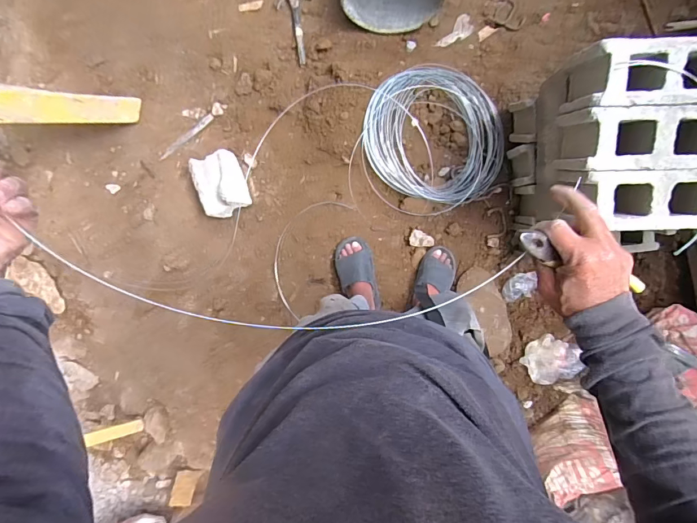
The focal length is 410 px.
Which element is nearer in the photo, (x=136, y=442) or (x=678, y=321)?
(x=678, y=321)

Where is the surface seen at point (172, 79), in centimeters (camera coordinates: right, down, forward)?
(-60.4, -63.7, 150.1)

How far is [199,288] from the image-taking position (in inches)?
59.46

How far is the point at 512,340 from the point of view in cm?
135.3

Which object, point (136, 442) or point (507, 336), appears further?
point (136, 442)

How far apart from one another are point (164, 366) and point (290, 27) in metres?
1.252

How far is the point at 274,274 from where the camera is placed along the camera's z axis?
1450 mm

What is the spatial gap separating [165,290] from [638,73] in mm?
1521

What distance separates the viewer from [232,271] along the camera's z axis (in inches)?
58.99

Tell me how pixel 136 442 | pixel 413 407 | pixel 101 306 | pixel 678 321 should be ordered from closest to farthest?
pixel 413 407
pixel 678 321
pixel 101 306
pixel 136 442

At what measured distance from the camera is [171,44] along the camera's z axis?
1.474 meters

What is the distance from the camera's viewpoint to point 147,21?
4.885 ft

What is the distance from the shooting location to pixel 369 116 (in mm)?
1215

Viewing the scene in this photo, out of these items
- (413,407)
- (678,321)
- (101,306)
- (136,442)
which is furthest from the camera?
(136,442)

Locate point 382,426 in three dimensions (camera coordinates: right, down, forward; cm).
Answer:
(2.8, 12.8, 31.4)

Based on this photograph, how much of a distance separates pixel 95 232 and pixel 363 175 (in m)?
0.982

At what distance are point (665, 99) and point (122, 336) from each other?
172.7cm

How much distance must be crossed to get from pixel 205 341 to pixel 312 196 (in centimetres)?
63.2

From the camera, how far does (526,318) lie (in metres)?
1.371

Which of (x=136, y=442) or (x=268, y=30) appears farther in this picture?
(x=136, y=442)

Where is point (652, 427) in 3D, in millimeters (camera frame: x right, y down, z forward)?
(274, 150, 338)

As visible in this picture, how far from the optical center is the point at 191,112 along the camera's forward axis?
1.530 metres

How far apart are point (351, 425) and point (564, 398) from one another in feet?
4.045
